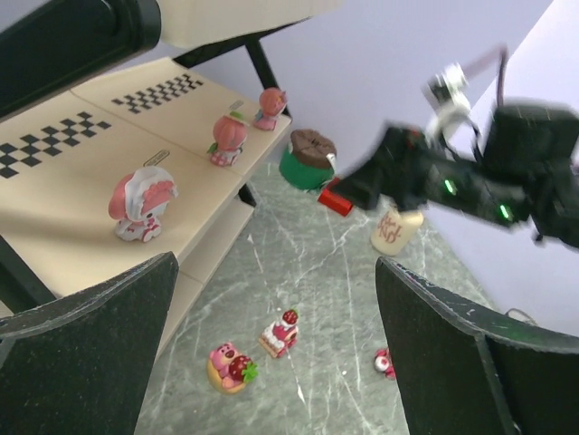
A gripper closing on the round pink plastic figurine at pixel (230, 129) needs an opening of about 34 mm.
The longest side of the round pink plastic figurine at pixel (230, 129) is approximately 62 mm.
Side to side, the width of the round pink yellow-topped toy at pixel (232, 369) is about 63 mm.
